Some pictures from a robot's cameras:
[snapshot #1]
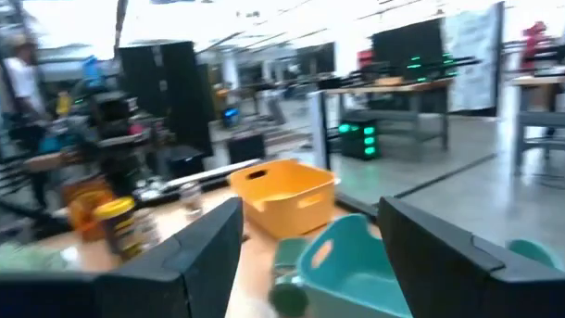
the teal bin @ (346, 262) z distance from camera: 0.38 m
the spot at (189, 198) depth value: 0.64 m
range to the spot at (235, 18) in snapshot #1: 4.25 m
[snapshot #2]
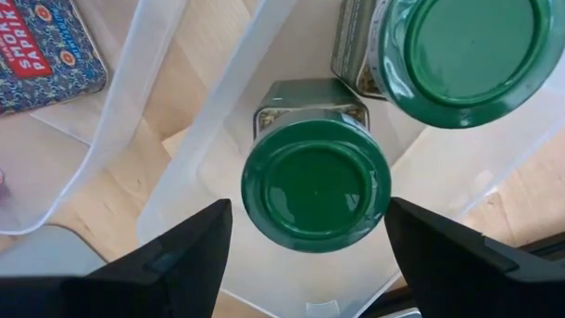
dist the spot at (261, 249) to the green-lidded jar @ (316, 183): 0.16 m
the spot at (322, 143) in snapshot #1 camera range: 3.15 m
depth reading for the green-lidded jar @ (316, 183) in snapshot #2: 0.09 m
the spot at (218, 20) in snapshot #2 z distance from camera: 0.18 m
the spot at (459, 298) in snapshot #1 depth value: 0.06 m
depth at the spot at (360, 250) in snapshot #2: 0.23 m
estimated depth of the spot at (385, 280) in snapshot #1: 0.36 m
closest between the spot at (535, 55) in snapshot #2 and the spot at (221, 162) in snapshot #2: the spot at (535, 55) in snapshot #2
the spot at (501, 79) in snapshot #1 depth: 4.06 m
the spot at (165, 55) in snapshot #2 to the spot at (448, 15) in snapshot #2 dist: 0.17 m
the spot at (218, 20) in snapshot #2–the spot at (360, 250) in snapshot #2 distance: 0.19 m
